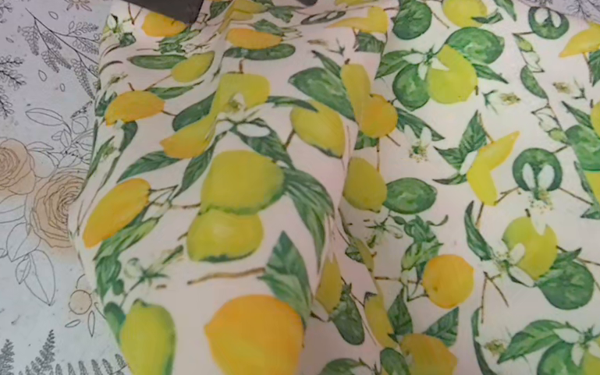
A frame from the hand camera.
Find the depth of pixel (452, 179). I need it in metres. It's 0.247 m away.
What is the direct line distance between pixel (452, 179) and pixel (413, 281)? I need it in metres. I get 0.047 m.
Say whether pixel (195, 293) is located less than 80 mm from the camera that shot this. no
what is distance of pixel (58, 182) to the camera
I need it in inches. I'd estimate 9.7 in.
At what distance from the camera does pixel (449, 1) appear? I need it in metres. The camera is 0.265 m from pixel (449, 1).
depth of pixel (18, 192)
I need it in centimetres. Its depth is about 24.1 cm.
